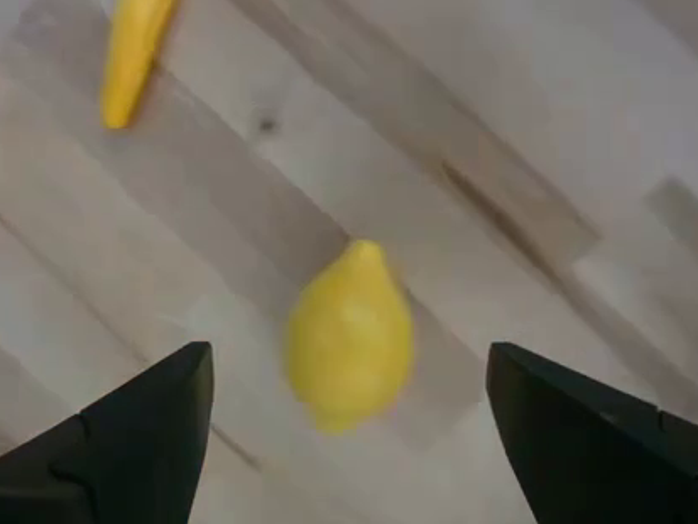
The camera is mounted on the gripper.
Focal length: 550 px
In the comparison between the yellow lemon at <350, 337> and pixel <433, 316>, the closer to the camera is the yellow lemon at <350, 337>.
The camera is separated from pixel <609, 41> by 18.3 centimetres.
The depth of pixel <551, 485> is 8.8 centimetres.
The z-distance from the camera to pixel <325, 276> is 18.2 centimetres.
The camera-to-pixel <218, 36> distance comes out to 19.1 centimetres.
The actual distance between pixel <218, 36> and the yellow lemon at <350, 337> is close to 11.3 centimetres.
